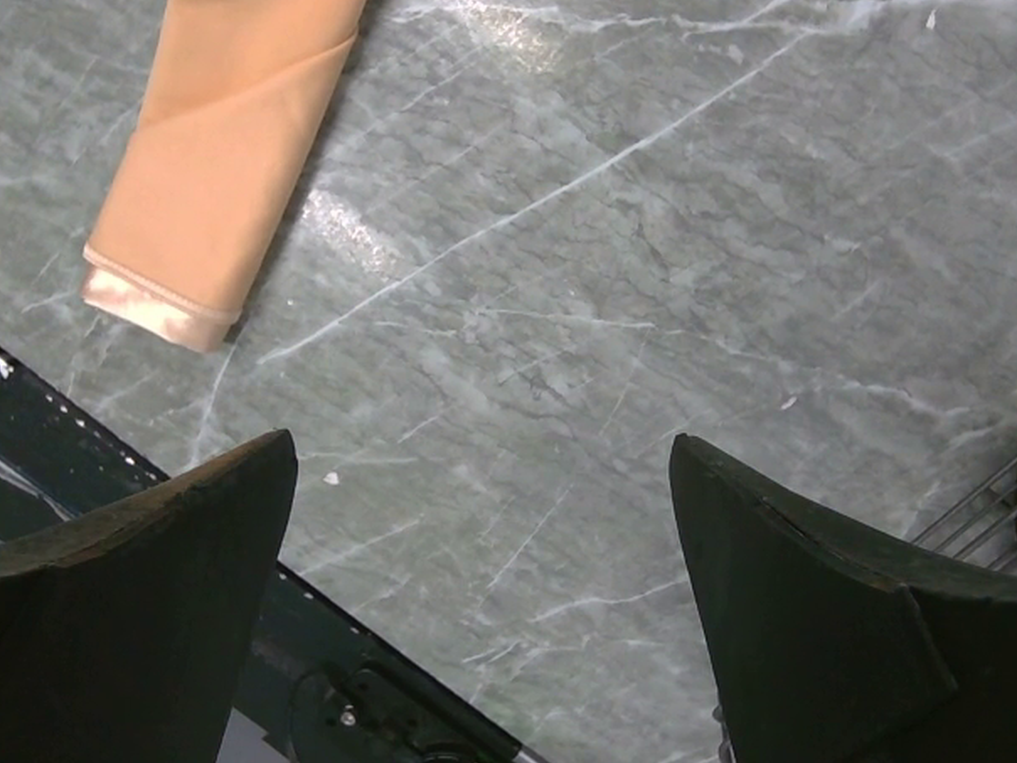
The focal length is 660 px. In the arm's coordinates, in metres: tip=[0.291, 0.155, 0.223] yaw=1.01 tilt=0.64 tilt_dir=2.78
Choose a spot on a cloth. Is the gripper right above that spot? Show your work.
Cloth: at (256, 39)
Spot straight below the gripper: (557, 305)
Error right in the image ≈ -0.144 m
Error up in the image ≈ 0.130 m
Image right, in the arm's axes = (cos(yaw), sin(yaw)) = (cos(1.01), sin(1.01)) = (0.532, 0.847)
Image up, in the arm's axes = (-sin(yaw), cos(yaw)) = (-0.847, 0.532)
Move = error right * image right + error up * image up = -0.144 * (0.532, 0.847) + 0.130 * (-0.847, 0.532) = (-0.187, -0.053) m
Goal = tip + move = (0.291, 0.155) + (-0.187, -0.053) = (0.104, 0.102) m
Distance to move = sqrt((-0.187)^2 + (-0.053)^2) = 0.194 m
Lined up (within 0.02 m)? 0.194 >= 0.02, so no
